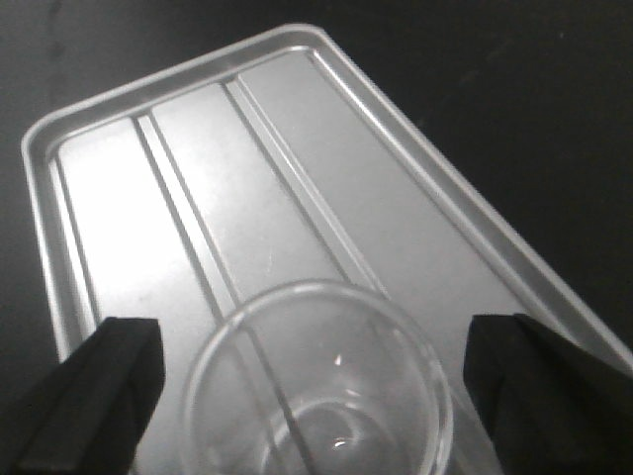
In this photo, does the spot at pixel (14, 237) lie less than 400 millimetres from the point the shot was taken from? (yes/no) Yes.
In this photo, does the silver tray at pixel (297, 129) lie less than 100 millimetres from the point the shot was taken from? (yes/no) No.
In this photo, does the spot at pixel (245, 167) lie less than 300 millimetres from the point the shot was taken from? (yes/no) Yes.
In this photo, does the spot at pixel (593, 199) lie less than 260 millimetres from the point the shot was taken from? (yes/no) Yes.
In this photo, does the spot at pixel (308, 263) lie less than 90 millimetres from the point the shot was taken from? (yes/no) No.
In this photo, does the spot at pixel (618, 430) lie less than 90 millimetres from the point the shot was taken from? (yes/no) Yes.
